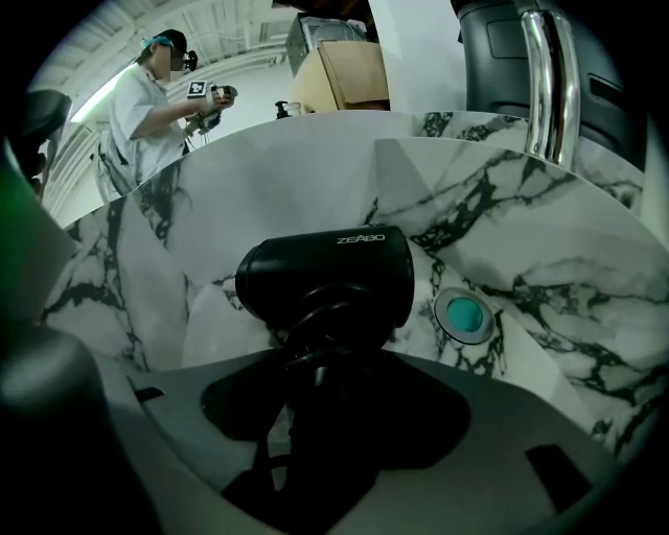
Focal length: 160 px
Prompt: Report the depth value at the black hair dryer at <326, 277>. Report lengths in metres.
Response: 0.09 metres.

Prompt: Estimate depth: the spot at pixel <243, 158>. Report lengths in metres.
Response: 0.14 metres.

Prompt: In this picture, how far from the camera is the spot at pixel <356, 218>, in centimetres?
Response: 25 centimetres.

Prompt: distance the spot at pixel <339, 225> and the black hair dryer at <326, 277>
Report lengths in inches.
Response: 7 inches.

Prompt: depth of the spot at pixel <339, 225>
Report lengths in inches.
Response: 10 inches.

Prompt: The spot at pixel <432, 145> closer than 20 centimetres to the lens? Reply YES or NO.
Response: YES.

